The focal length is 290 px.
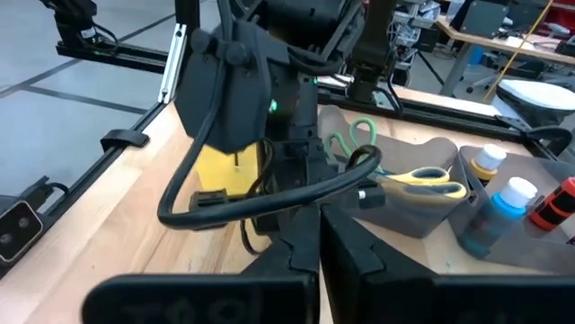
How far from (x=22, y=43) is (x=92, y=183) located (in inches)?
121.85

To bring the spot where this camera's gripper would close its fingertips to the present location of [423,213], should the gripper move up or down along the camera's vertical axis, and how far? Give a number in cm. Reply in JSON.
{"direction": "down", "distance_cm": 3.8}

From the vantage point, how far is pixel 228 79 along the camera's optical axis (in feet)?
0.550

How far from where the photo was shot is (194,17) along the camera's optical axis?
535 millimetres

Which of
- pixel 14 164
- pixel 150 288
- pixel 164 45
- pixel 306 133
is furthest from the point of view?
pixel 164 45

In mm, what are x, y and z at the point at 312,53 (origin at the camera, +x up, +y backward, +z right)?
(75, -198, 15)

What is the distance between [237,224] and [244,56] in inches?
8.98

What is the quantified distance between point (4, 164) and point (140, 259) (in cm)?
170.1

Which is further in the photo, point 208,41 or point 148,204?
point 148,204

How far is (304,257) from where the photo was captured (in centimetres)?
6.6

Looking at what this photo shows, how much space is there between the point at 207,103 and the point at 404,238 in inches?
11.87

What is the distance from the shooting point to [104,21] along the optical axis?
3.020 m

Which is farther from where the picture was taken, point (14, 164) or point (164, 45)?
point (164, 45)

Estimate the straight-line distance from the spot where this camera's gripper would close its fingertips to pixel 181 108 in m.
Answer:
0.115

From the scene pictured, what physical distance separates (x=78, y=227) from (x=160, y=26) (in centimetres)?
353.5

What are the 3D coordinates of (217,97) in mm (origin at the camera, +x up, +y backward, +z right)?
(38, -168, -41)

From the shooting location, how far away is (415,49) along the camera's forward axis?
202.4 cm

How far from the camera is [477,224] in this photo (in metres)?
0.344

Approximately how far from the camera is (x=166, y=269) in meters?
0.286

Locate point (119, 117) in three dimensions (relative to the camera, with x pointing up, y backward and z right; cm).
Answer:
(30.2, -188.6, -110.7)

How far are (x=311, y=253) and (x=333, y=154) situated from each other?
378 millimetres

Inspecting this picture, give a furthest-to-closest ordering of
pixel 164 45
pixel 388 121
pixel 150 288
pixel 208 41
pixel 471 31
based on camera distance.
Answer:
1. pixel 164 45
2. pixel 471 31
3. pixel 388 121
4. pixel 208 41
5. pixel 150 288

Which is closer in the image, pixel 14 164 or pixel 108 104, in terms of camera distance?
pixel 14 164

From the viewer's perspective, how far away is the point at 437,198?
1.047ft

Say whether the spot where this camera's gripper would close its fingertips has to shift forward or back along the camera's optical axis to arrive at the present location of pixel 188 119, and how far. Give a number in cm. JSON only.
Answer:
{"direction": "forward", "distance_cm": 6.8}

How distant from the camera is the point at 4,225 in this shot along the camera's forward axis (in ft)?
0.819

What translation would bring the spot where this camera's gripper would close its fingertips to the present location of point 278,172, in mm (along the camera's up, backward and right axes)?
(12, -132, -19)
